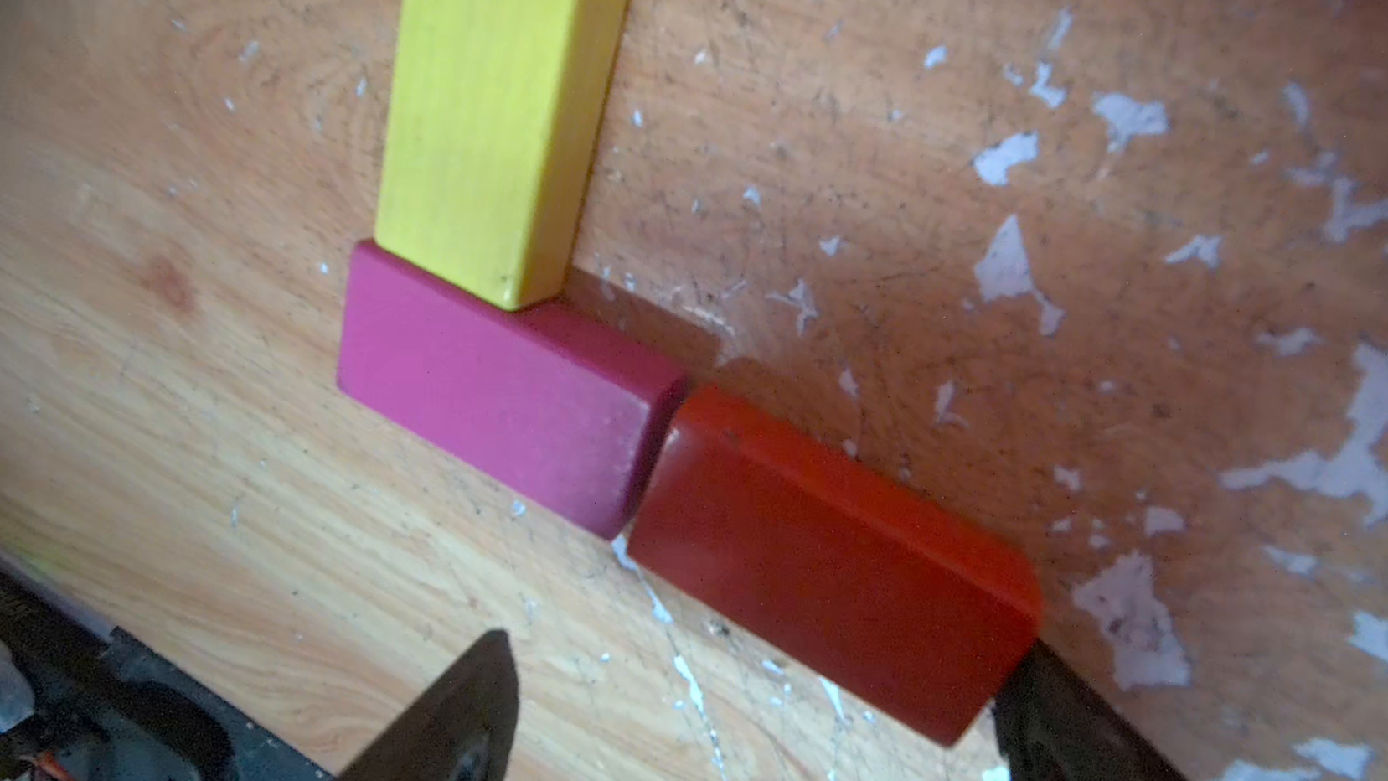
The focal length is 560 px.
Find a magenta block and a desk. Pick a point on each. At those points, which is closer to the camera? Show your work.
Magenta block: at (497, 405), depth ~ 9.6 cm
Desk: at (227, 543), depth ~ 15.0 cm
Compare the depths: 9.6 < 15.0
Answer: magenta block
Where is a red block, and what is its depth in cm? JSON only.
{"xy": [828, 570], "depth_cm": 8.6}
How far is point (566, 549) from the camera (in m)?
0.119
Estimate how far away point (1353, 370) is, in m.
0.076
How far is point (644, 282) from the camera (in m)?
0.101
